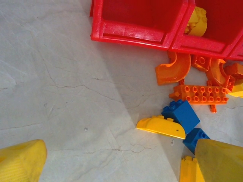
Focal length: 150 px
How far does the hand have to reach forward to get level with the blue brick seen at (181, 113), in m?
Around 0.109 m to go.

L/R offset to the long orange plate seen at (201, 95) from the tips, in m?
I'd say 0.137 m to the right.

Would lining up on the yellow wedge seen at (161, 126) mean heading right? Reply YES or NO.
YES

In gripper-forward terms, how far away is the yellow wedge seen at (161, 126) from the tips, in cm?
9.0 cm along the approach axis.

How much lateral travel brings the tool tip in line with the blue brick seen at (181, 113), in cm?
8.9 cm to the right, approximately.

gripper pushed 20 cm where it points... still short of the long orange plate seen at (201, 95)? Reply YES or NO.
NO

